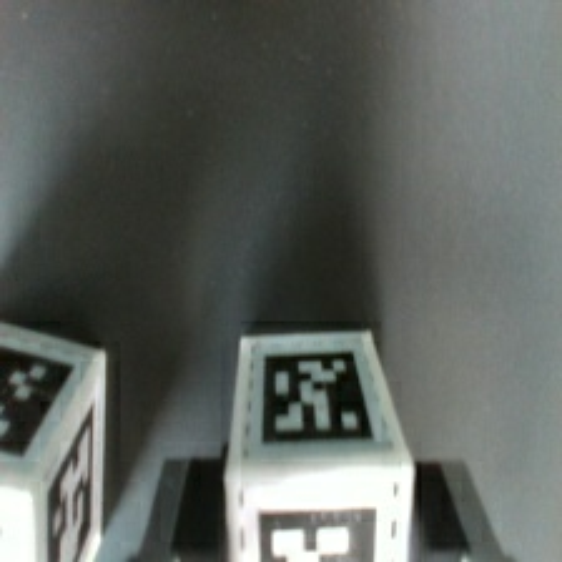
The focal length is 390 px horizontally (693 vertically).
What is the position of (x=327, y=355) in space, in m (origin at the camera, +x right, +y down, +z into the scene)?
(0.009, 0.009, 0.080)

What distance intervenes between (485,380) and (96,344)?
9.1 centimetres

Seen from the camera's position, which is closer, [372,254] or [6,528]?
[6,528]

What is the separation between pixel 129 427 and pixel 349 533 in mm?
57

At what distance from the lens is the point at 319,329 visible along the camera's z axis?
91 millimetres

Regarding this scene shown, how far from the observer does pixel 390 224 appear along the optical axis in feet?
0.286

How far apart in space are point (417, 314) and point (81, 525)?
0.077 metres

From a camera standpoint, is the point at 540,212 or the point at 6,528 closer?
the point at 6,528

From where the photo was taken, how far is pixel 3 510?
2.42 inches

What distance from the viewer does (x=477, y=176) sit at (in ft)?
0.282

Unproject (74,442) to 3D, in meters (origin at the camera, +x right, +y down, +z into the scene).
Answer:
(-0.041, 0.018, 0.077)

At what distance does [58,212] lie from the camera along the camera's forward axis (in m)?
0.084

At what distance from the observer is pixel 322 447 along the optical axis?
0.203ft

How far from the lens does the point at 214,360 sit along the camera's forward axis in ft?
0.300

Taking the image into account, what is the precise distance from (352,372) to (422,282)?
27 mm

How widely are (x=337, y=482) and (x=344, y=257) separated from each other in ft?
0.115

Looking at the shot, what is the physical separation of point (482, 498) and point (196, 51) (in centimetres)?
9.1

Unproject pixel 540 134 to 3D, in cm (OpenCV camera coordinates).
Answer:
(5.5, -1.7, 8.5)

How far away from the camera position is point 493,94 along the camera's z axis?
0.083m

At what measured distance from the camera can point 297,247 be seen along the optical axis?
8.7 centimetres
